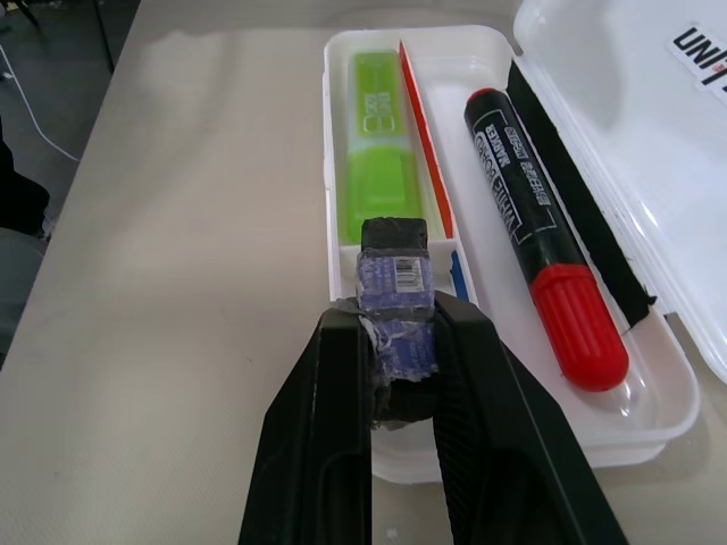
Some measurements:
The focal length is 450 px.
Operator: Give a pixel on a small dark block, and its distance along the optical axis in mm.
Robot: (398,284), 87 mm
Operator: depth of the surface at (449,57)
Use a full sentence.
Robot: The surface at (449,57) lies at roughly 221 mm from the camera.
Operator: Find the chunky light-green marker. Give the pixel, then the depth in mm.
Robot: (378,141), 175 mm
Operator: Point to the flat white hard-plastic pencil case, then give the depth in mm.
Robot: (636,136), 169 mm
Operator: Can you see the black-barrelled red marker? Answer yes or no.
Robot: yes
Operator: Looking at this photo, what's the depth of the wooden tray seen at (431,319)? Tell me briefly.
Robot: I can't find the wooden tray in this picture.
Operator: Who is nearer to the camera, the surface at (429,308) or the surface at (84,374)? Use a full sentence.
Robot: In this photo, of the surface at (429,308) and the surface at (84,374), the one closer to the camera is the surface at (429,308).
